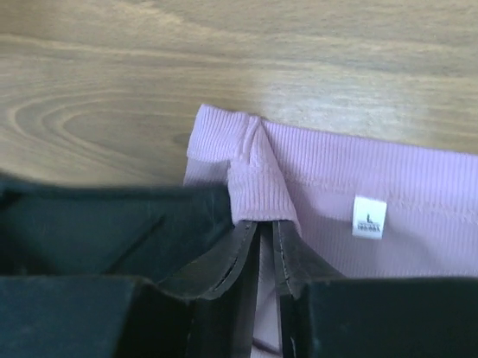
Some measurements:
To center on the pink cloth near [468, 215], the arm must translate right.
